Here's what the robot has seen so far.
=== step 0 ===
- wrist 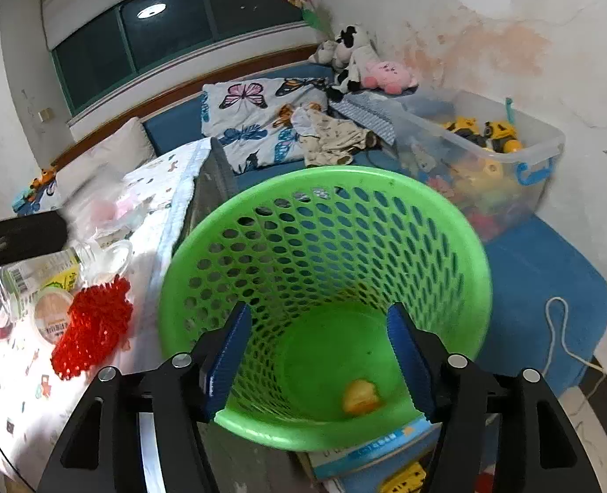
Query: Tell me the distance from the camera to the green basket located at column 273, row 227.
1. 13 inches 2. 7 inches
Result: 1.
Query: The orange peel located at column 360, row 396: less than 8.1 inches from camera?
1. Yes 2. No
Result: 2.
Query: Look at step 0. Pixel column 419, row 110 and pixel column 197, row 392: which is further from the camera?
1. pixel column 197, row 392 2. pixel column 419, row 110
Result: 2.
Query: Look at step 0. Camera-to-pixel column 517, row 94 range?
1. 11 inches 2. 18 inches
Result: 2.
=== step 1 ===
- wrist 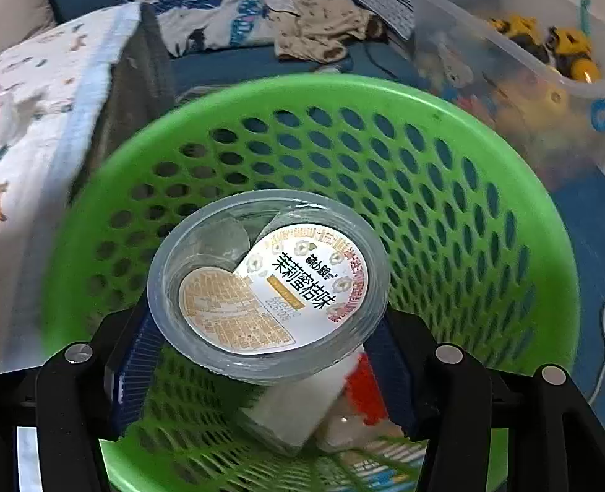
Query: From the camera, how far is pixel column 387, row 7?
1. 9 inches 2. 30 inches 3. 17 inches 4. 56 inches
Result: 2.
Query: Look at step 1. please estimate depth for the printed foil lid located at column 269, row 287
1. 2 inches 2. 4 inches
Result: 2.
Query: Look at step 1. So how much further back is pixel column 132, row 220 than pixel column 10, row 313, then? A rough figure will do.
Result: 2 inches
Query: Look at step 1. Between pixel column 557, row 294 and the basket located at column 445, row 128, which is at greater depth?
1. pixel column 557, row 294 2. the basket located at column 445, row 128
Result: 2.
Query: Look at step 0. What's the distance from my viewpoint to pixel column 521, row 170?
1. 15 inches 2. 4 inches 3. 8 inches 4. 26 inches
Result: 1.
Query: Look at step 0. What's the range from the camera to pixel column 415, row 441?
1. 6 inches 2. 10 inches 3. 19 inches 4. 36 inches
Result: 2.
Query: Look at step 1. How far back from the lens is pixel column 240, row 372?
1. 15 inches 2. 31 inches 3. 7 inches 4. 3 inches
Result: 4.
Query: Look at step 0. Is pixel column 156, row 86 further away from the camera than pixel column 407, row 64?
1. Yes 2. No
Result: 1.
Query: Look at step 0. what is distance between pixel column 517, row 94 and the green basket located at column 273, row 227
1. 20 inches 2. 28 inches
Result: 2.
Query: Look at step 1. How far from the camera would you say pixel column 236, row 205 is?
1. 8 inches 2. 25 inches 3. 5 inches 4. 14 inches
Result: 3.
